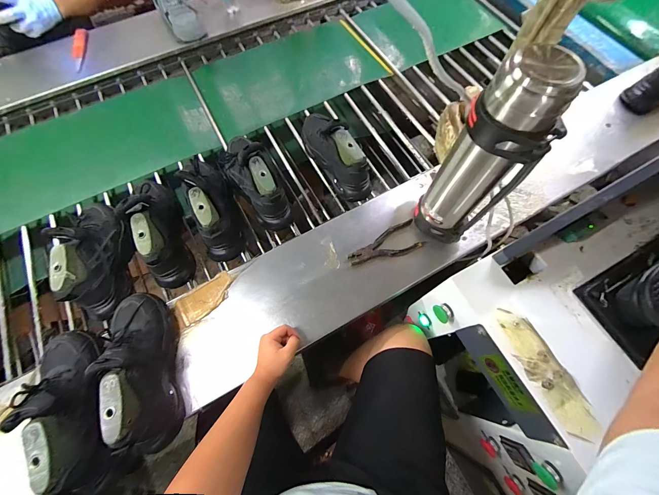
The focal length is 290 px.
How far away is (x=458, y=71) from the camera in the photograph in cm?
101.6

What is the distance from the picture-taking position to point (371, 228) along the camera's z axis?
2.340ft

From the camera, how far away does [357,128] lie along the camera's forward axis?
127.5 centimetres

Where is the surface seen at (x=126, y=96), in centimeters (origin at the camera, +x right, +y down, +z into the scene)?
(-67.6, -50.5, 95.4)

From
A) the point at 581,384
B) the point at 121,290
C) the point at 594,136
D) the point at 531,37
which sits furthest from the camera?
the point at 594,136

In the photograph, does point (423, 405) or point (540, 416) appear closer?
point (540, 416)

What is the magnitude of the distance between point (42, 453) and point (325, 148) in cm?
77.4

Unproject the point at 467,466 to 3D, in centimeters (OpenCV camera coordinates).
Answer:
(46.7, 74.1, 96.5)

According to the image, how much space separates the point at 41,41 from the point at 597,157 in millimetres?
1780

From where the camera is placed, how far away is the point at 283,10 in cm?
104.4

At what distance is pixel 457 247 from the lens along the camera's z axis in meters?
0.69

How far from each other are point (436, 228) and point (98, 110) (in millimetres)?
1129

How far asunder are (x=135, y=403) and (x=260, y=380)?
7.82 inches

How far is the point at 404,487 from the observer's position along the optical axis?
0.51 m

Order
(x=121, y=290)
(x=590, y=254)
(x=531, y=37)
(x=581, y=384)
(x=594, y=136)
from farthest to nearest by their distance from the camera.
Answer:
1. (x=594, y=136)
2. (x=121, y=290)
3. (x=590, y=254)
4. (x=581, y=384)
5. (x=531, y=37)

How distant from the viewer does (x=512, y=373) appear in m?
0.47

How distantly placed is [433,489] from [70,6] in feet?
5.63

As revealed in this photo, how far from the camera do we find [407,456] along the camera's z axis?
53.8cm

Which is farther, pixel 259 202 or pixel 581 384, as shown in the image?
pixel 259 202

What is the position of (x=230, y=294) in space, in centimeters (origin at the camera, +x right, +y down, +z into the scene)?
(-22.4, 10.6, 64.7)

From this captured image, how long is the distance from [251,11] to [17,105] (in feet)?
2.62

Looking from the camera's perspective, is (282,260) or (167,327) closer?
(167,327)

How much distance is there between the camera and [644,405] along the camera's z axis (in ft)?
0.90
